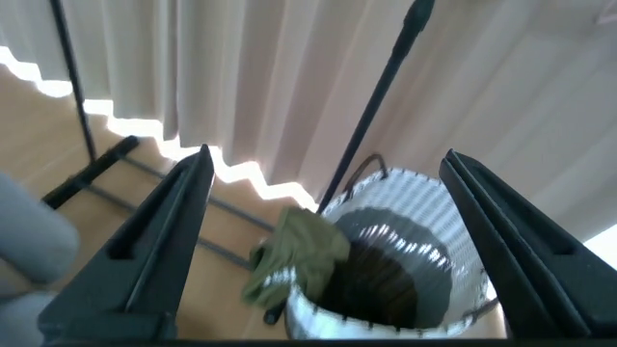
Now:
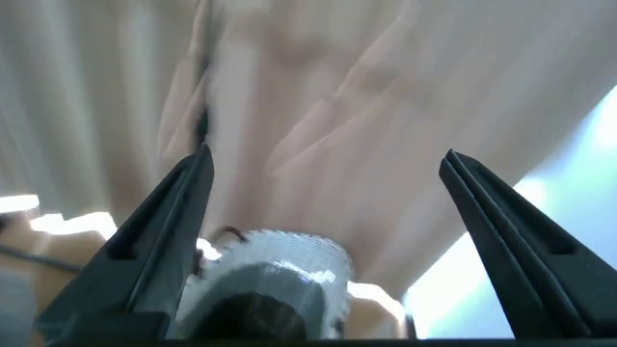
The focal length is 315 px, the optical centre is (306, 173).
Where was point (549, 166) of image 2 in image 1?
out of view
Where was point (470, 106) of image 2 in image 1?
out of view
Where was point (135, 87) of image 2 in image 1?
[295, 0]
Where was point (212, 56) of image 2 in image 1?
out of view
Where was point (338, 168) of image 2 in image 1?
[473, 115]
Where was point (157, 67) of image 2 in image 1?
out of view
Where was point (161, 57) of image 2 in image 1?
out of view
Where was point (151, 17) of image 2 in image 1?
out of view
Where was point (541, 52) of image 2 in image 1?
out of view
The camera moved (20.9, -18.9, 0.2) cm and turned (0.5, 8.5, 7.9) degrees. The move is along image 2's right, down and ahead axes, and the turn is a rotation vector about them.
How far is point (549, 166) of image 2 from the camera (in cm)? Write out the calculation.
In image 1: out of view, so can't triangulate
Depth by eye: about 72.9 cm
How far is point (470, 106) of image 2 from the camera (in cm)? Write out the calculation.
In image 1: out of view, so can't triangulate
Depth by eye: about 75.9 cm
